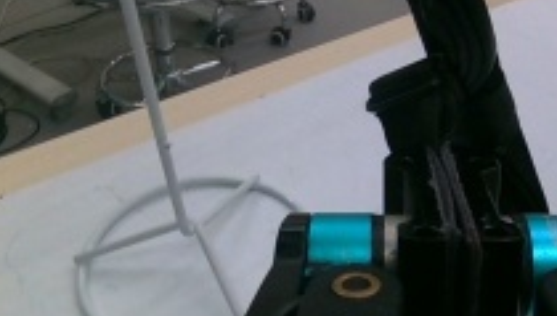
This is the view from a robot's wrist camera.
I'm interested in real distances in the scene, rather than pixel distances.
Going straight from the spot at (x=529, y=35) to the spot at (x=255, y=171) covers 33.4 cm.
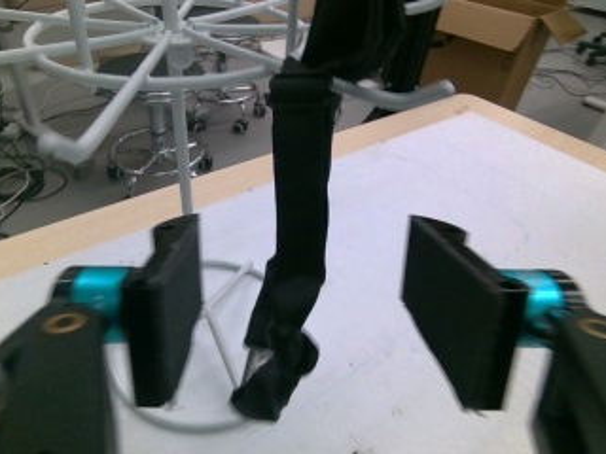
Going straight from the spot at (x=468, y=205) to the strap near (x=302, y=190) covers 37.4 cm.
